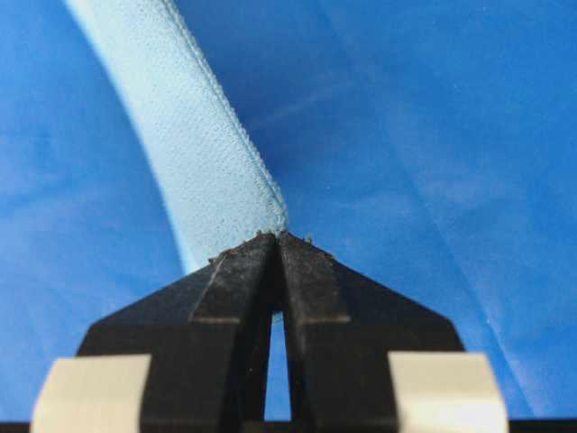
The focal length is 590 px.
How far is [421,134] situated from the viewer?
0.341 metres

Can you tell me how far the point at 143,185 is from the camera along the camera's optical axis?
33.1cm

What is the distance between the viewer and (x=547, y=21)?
354 mm

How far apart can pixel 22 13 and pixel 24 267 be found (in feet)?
0.484

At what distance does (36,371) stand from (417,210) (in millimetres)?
228

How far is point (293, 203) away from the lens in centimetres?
33.4

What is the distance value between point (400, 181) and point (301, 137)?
2.46 inches

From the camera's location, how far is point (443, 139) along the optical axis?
0.341 m

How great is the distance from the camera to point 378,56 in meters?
0.346

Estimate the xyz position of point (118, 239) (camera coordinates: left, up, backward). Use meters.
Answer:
(0.093, -0.008, -0.328)

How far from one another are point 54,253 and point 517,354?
0.862 ft

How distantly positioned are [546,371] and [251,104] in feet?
0.733

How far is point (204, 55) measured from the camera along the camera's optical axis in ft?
1.126

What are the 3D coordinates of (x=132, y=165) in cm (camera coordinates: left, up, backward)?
(8.7, 3.4, -33.2)

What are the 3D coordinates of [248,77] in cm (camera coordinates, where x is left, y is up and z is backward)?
(2.1, 8.6, -34.2)

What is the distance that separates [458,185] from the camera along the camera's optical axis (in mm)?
337

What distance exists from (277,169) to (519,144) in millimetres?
142

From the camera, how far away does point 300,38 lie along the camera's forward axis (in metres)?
0.346
